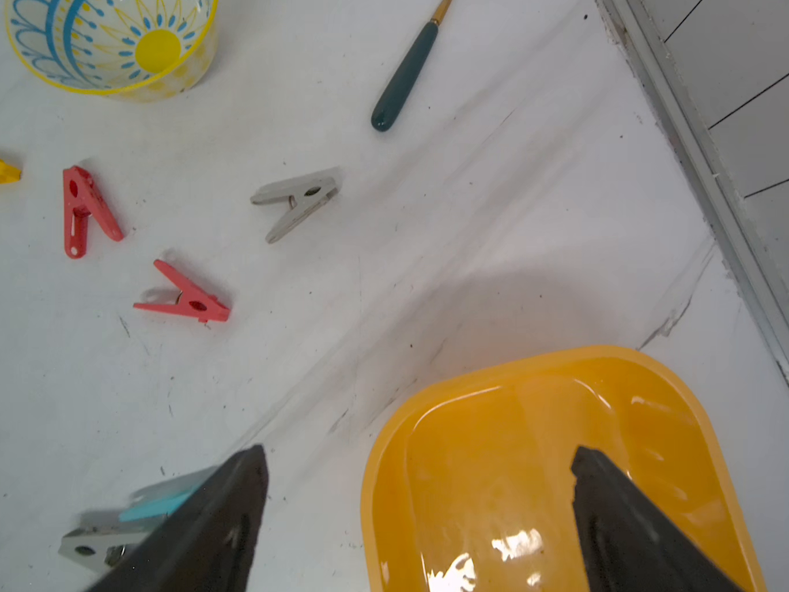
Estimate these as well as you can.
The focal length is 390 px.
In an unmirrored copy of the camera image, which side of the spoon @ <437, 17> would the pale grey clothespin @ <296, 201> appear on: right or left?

left

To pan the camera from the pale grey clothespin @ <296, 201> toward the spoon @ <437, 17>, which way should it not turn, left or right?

left

